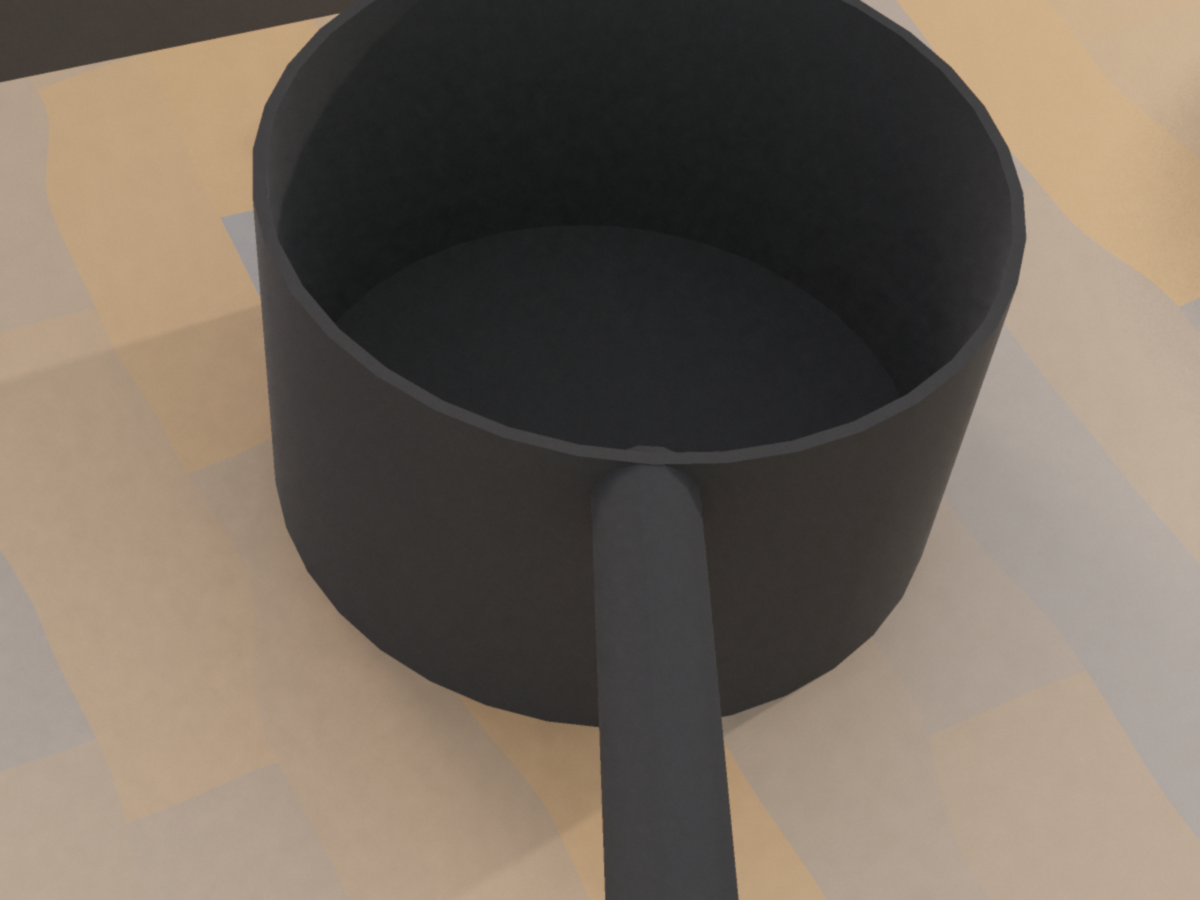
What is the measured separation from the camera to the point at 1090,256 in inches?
24.81

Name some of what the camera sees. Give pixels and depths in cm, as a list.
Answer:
- pot [626,312]: 59.5 cm

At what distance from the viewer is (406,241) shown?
592 mm

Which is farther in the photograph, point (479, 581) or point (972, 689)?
point (972, 689)

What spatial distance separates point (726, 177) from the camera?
59.6cm

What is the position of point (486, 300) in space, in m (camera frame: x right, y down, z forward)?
(-0.030, -0.039, 0.593)

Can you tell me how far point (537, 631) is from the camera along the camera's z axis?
487 mm

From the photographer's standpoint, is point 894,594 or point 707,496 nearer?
point 707,496

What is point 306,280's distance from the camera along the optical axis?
21.82 inches

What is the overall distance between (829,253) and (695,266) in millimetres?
39

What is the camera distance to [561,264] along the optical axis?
1.983ft

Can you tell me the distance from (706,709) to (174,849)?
14.9 centimetres

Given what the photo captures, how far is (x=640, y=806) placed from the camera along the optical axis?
0.371 meters

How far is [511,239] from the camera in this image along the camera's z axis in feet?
1.999

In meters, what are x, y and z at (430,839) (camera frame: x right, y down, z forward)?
(-0.037, 0.084, 0.490)

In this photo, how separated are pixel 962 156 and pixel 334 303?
0.537 feet

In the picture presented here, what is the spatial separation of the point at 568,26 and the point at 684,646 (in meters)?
0.218

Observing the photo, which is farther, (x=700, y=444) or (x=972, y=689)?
(x=700, y=444)
